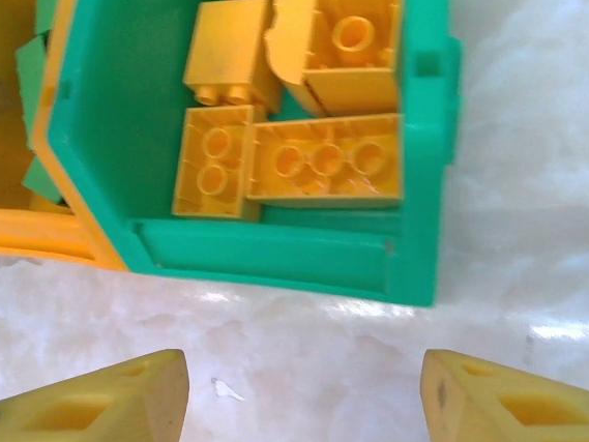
1. Distance, the green container at pixel (283, 254) to the surface at (90, 149)?
Options: 0.072 m | 0.044 m | 0.027 m
0.072 m
2. What's the depth of the green container at pixel (283, 254) in this frame?
Options: 0.138 m | 0.588 m | 0.285 m
0.138 m
3. I want to know how far the surface at (167, 340) is from the camera.
Options: 0.197 m | 0.106 m | 0.366 m
0.197 m
4. quick check: the surface at (56, 350) or the surface at (551, 262) closer to cam?
Options: the surface at (551, 262) | the surface at (56, 350)
the surface at (551, 262)
5. What's the spatial distance between the surface at (56, 350) and the surface at (167, 340)?
Options: 0.147 m | 0.073 m | 0.294 m
0.073 m
6. How far off is the surface at (90, 149) from whoever took this picture?
Options: 0.091 m | 0.135 m
0.135 m
7. Is the surface at (154, 122) nearer than 0.3 m to the camera or not?
Options: Yes | No
Yes
8. How far does the surface at (488, 263) lie from the point of view of this shot?
Options: 0.277 m | 0.151 m | 0.082 m
0.151 m
